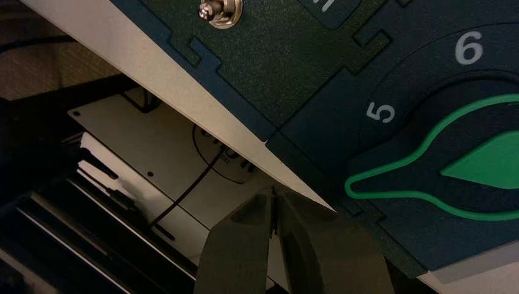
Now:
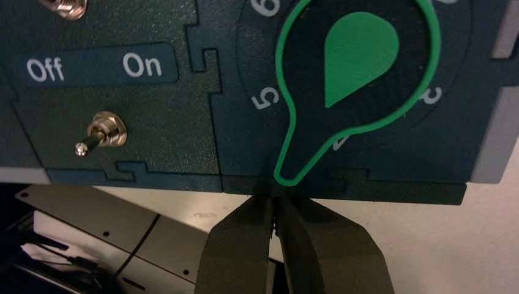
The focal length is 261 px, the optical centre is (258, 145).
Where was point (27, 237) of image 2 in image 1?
[84, 155]
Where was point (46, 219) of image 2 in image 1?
[93, 143]
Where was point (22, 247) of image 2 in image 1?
[79, 164]
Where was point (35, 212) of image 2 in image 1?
[84, 134]
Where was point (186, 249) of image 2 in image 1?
[224, 210]
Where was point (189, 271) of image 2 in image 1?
hidden
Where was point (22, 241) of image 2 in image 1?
[79, 158]
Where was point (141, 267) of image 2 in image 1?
[178, 216]
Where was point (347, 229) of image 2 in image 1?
on the gripper
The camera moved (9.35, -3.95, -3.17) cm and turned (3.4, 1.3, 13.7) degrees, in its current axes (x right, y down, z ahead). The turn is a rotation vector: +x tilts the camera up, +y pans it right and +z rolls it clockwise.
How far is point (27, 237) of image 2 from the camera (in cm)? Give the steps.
In image 1: (84, 155)
Lens distortion: small
Without the rotation = (84, 155) rotated by (-3.4, -1.3, -13.7) degrees = (83, 213)
Disparity in x = 83 - 27 = 56 px
Pixels from centre = 83 - 258 = -175 px
Depth = (focal length * move right - pixels from centre * move ahead) / disparity = (261 * 9.35 - (-175) * (-3.17)) / 56 = (2440.35 - 554.75) / 56 = 1885.6 / 56 = 33.7 cm
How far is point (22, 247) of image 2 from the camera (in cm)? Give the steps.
In image 1: (79, 164)
Lens distortion: small
Without the rotation = (79, 164) rotated by (-3.4, -1.3, -13.7) degrees = (80, 224)
Disparity in x = 80 - 22 = 58 px
Pixels from centre = 80 - 258 = -178 px
Depth = (focal length * move right - pixels from centre * move ahead) / disparity = (261 * 9.35 - (-178) * (-3.17)) / 58 = (2440.35 - 564.26) / 58 = 1876.09 / 58 = 32.3 cm
